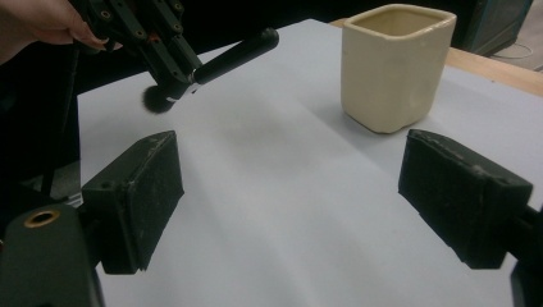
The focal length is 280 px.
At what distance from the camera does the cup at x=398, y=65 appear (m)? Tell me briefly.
It's 0.245 meters away.
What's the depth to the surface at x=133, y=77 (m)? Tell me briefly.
It's roughly 0.517 meters from the lens.
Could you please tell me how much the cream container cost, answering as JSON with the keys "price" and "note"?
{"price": null, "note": "The price can't be told from the photo."}
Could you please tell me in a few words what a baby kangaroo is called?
A joey.
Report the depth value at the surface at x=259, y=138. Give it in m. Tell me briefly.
The camera is 0.331 meters from the surface at x=259, y=138.
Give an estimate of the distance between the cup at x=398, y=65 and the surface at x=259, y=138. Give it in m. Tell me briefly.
Straight line: 0.165 meters.
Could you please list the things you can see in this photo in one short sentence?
I can see a cream cup-like container, a white tabletop, black gripper jaws, a black jointed device and part of a person's hand.
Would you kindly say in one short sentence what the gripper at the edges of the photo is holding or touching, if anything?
The gripper's jaws are open and aren't holding anything.
